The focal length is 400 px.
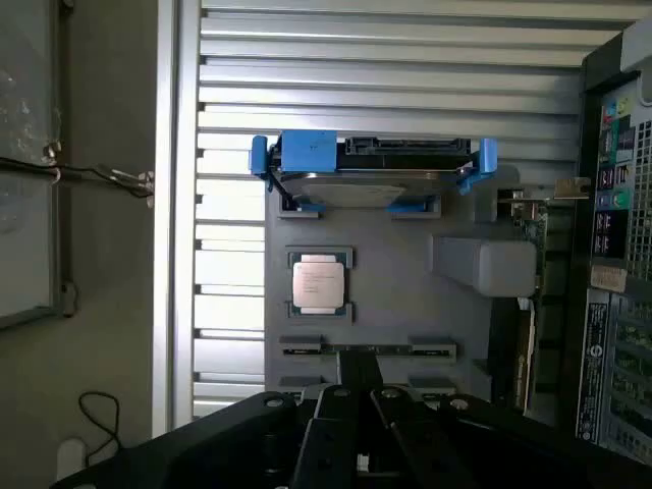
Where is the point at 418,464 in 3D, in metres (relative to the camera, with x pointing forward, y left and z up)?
(0.075, -0.017, -0.040)

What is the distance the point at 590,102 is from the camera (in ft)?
1.054

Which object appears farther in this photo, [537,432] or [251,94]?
[251,94]

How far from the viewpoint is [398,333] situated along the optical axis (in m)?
0.345

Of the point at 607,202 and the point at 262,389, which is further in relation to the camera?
the point at 262,389

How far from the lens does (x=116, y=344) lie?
1.205 metres

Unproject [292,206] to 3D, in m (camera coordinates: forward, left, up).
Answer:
(0.316, 0.025, 0.034)

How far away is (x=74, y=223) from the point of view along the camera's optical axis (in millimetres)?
1187

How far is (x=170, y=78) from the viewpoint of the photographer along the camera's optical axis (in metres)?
0.346

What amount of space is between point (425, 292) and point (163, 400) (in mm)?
252

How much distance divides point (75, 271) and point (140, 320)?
244 millimetres

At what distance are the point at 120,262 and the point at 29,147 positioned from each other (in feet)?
1.243

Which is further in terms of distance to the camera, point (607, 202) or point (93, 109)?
point (93, 109)

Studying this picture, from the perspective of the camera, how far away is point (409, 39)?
1.129 ft

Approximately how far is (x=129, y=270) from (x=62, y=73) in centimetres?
61.2

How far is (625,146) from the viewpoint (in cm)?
29.4

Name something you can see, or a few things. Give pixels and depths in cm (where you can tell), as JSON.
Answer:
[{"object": "blue caddy", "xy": [371, 164], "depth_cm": 19.4}, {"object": "grey fixture", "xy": [396, 306], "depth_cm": 34.4}, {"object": "ram", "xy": [367, 349]}, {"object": "CPU", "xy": [318, 284], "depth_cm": 33.1}]

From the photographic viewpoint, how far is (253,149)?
185mm
